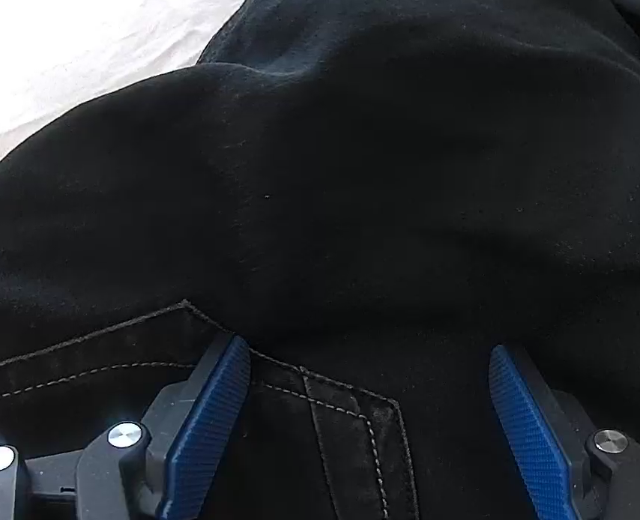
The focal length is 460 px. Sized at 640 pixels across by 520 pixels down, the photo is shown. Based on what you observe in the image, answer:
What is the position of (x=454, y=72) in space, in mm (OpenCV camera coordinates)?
(38, -54, 122)

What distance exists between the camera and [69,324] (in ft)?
0.367

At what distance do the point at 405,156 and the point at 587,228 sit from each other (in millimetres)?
57

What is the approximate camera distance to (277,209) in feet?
0.401

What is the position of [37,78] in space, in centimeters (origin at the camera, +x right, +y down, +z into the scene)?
(-12.8, -7.7, 16.5)

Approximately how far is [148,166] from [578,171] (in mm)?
128

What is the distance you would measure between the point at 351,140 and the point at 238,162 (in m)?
0.031

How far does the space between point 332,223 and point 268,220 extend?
1.7cm

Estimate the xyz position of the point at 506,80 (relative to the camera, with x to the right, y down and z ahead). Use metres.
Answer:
(0.056, -0.054, 0.123)

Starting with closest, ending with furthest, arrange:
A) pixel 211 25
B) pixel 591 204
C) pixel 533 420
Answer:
pixel 533 420 < pixel 591 204 < pixel 211 25

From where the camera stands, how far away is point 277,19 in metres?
0.143

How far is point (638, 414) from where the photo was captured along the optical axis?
10.8cm

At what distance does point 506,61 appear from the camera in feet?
0.399

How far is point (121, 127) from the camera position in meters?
0.123

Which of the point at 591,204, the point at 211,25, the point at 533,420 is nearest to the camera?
the point at 533,420

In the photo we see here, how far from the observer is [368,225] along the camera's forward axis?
123 millimetres

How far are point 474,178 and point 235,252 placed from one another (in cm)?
7.0

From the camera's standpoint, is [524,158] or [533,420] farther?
[524,158]

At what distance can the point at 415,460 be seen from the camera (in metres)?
0.114

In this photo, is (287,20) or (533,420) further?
(287,20)

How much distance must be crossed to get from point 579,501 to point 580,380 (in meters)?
0.061

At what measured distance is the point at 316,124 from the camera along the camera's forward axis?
0.120 m

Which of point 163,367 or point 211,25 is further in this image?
point 211,25
